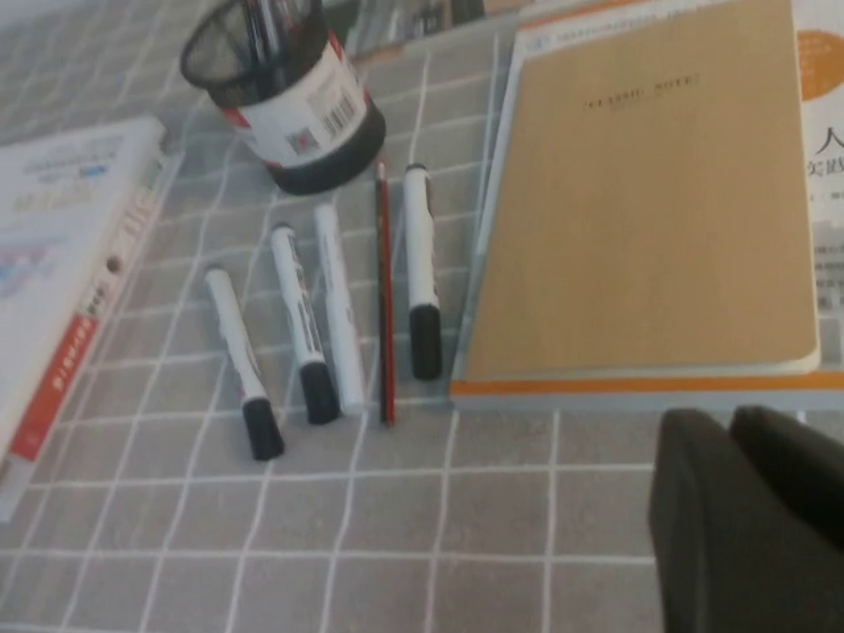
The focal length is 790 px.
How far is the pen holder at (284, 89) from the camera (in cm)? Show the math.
Actual span ≈ 7.7 cm
Edges: (239, 133), (341, 44)
Span in pixels = √((341 − 239)² + (133 − 44)²) = 135 px
Depth = focal length × actual span ÷ span in pixels = 790 × 7.7 ÷ 135 = 45.1 cm
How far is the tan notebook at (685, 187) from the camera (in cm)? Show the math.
Actual span ≈ 14.5 cm
Edges: (490, 194), (805, 184)
Span in pixels = √((805 − 490)² + (194 − 184)²) = 315 px
Depth = focal length × actual span ÷ span in pixels = 790 × 14.5 ÷ 315 = 36.4 cm
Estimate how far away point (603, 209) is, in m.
0.365
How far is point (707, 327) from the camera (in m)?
0.312
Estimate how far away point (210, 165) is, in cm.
56.0
